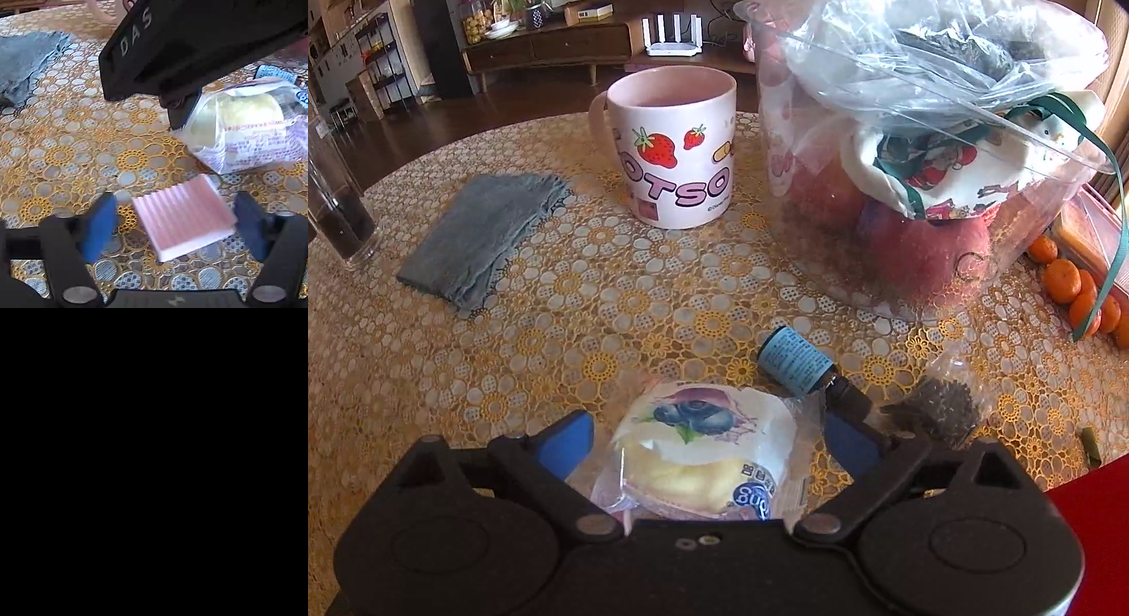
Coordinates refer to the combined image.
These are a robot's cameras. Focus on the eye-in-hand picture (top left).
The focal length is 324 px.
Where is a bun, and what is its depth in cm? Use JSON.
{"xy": [259, 128], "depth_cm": 15.5}
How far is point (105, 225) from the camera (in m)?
0.110
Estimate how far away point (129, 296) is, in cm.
6.0
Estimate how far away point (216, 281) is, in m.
0.135
